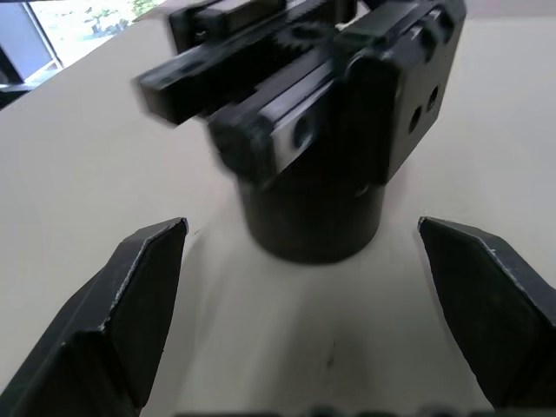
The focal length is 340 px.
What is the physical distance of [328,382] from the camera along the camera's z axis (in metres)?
0.09

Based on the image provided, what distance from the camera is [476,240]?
7.4 cm

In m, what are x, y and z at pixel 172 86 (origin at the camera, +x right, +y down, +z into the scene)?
(-0.020, -0.023, 0.065)

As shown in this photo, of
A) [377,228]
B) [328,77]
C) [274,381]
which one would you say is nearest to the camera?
[328,77]

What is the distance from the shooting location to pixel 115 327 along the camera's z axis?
0.06 metres

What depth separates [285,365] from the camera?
89 mm

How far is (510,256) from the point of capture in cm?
6.9

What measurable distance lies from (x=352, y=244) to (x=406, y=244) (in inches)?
0.71

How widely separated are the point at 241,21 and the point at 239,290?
7.3 cm

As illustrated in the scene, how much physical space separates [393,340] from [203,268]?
6.1 cm

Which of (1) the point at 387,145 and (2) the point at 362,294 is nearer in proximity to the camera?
(1) the point at 387,145

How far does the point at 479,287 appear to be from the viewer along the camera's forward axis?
7.1cm

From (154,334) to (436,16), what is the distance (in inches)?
3.48

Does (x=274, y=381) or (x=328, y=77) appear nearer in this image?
(x=328, y=77)

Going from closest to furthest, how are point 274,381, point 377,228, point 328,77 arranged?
1. point 328,77
2. point 274,381
3. point 377,228

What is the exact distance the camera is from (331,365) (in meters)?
0.09

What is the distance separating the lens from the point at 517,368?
0.06 metres

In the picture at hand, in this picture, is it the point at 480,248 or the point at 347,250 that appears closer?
the point at 480,248

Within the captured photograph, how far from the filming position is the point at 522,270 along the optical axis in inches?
2.57

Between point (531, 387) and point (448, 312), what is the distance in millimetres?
25

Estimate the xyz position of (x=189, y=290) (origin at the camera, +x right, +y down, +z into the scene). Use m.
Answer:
(-0.028, 0.026, 0.107)

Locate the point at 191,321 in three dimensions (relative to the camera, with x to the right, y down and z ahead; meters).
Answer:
(-0.025, 0.033, 0.100)
